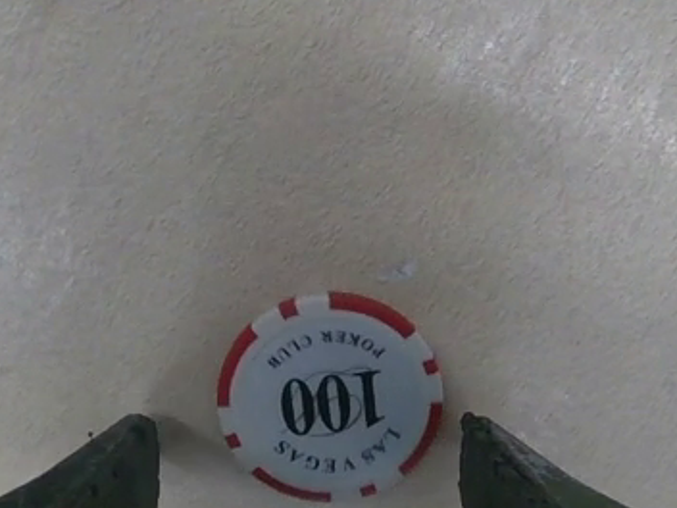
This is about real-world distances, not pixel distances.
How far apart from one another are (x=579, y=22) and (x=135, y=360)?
0.306ft

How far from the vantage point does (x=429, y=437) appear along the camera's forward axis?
6.00 inches

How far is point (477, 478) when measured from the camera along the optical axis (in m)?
0.132

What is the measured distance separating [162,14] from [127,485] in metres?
0.071

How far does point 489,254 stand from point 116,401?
72 mm

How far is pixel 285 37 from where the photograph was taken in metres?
0.132

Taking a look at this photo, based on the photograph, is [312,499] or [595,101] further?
[312,499]

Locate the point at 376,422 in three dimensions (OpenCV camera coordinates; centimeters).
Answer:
(0.7, 3.0, 15.0)

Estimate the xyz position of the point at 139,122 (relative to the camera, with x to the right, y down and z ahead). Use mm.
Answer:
(-32, -21, 135)

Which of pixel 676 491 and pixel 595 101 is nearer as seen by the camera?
pixel 595 101

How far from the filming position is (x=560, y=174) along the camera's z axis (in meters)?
0.139

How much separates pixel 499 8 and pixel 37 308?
3.61 inches

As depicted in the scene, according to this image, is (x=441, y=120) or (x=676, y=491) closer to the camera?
(x=441, y=120)

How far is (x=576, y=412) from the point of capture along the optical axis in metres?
0.153

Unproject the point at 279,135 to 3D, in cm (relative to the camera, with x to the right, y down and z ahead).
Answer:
(-1.0, -1.9, 13.6)

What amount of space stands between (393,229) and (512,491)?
0.164 ft

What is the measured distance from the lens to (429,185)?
139 millimetres

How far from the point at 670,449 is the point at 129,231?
0.106 m

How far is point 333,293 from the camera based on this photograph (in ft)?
0.475

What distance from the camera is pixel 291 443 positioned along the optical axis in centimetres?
15.1

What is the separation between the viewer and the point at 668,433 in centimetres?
15.4
